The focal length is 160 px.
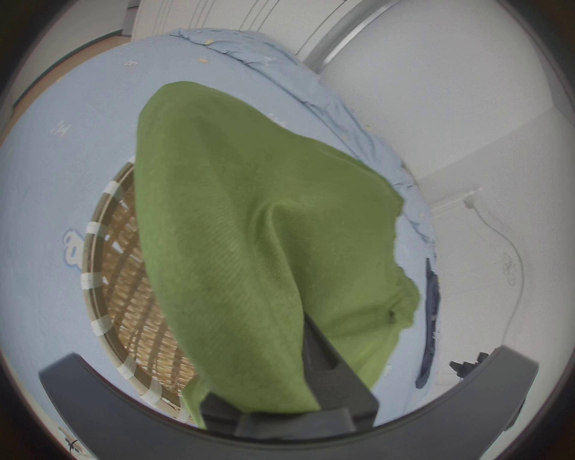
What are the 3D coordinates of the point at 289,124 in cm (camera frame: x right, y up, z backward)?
(0.9, 25.6, -33.3)

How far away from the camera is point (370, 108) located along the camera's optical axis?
1062 millimetres

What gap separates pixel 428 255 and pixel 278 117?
42.21 inches

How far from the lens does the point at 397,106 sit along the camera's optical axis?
0.946 metres

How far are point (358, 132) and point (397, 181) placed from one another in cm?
27.9

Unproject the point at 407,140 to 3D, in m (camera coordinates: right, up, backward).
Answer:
(1.186, 0.881, -1.140)

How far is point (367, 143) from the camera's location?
0.500m

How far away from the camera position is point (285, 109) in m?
0.351

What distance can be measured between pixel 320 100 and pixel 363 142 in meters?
0.217

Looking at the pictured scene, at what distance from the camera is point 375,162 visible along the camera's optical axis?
52.4 cm

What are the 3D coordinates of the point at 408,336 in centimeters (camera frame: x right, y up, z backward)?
(39.7, -34.6, -36.2)

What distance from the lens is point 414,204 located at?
642mm

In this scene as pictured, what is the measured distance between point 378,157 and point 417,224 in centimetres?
44.9

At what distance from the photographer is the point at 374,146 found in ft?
1.682

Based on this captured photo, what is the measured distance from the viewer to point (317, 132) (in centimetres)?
39.6

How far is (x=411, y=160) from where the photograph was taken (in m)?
1.290
